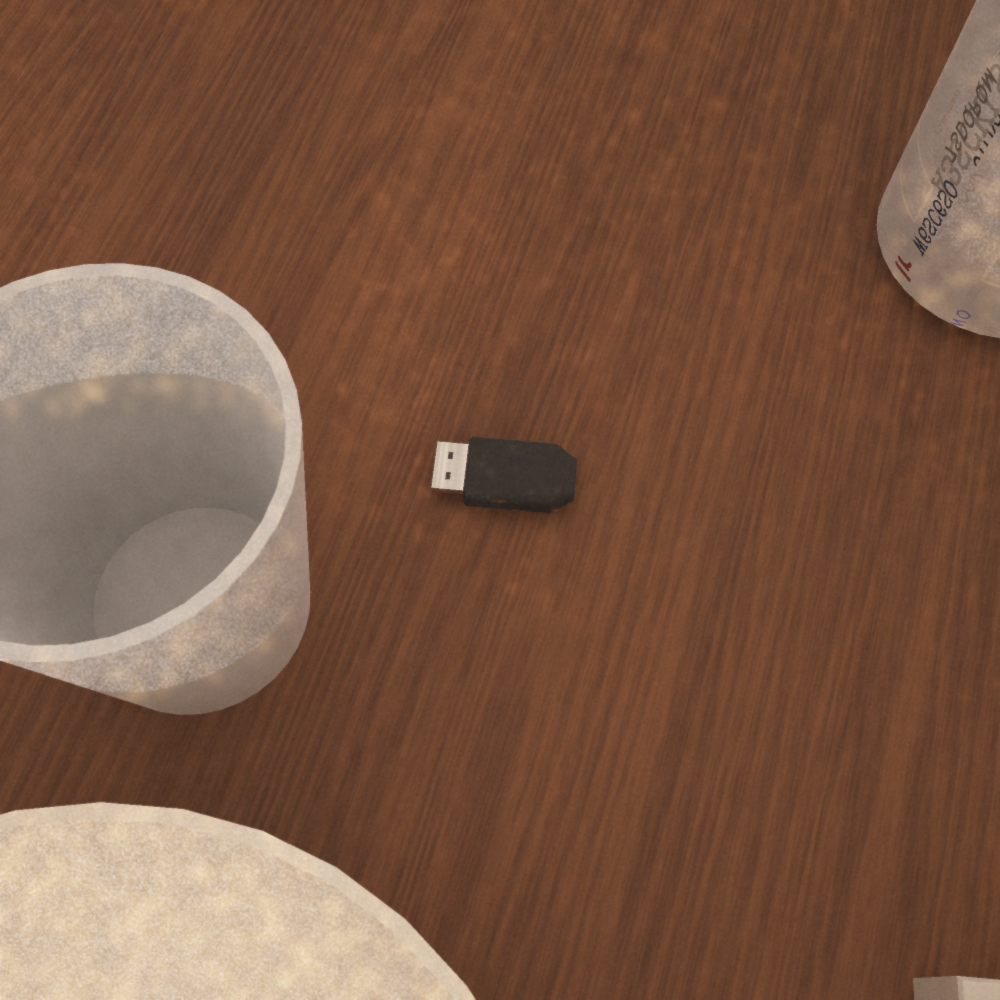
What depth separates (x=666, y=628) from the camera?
29.2 cm

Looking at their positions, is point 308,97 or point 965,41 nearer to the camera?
point 965,41

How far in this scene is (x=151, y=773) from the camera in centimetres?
27.6

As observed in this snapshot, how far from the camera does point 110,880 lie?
0.234 metres

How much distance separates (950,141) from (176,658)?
22.7 centimetres

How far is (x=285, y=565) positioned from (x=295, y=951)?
8.3 cm

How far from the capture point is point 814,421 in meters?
0.317

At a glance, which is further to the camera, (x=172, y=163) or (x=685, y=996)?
(x=172, y=163)

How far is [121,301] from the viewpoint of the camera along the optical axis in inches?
9.14

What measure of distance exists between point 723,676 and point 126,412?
0.530 feet

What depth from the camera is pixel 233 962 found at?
24.1cm

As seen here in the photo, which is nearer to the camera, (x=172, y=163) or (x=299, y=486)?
(x=299, y=486)

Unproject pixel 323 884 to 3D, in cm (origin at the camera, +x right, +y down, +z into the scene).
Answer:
(-3.4, 7.3, 21.3)

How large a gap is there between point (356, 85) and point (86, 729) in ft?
0.724

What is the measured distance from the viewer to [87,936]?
24.1 centimetres

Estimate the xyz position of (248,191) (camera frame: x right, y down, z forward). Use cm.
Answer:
(-7.9, -9.7, 35.0)

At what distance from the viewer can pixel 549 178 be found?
352 millimetres
